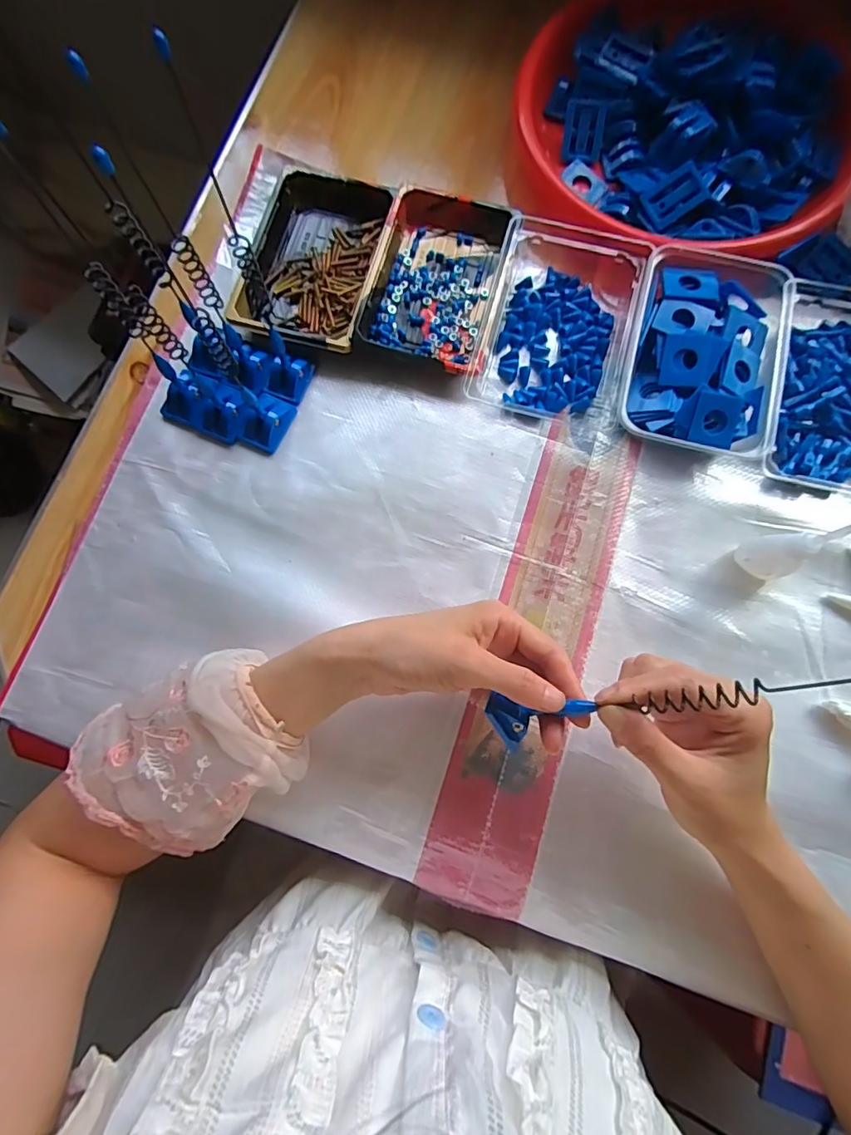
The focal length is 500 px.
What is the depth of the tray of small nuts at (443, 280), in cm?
42.3
